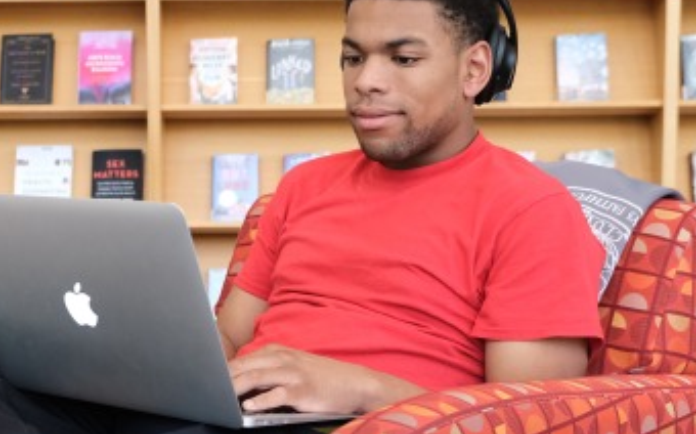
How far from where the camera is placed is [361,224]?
1.66m

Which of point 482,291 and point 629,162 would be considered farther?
point 629,162

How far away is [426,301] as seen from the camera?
1.56 m

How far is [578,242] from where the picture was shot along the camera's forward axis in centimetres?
150

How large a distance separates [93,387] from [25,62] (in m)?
2.87

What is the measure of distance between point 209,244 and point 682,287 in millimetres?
2769

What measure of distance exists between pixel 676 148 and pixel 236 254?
2.57 metres

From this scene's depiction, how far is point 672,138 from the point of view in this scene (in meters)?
4.11

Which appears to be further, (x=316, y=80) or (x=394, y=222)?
(x=316, y=80)

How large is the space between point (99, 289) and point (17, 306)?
16cm

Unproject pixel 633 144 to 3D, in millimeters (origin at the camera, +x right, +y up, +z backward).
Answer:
(952, 243, -4292)

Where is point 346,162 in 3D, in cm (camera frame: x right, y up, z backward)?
(0, 8, -179)

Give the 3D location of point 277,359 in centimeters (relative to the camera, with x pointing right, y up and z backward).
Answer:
(-8, -15, -135)

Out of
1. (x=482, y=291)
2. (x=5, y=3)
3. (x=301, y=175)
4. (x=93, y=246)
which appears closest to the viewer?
(x=93, y=246)

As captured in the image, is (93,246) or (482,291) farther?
(482,291)

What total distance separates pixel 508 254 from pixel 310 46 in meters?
2.73

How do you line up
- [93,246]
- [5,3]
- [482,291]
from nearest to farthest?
[93,246] < [482,291] < [5,3]

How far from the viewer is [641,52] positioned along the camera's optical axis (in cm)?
424

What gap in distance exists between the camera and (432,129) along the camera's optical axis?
5.37 feet

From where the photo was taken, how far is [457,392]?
1165mm

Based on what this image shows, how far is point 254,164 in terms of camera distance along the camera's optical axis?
13.7 feet

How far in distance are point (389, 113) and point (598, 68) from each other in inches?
106

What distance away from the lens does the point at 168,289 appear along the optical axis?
4.05ft
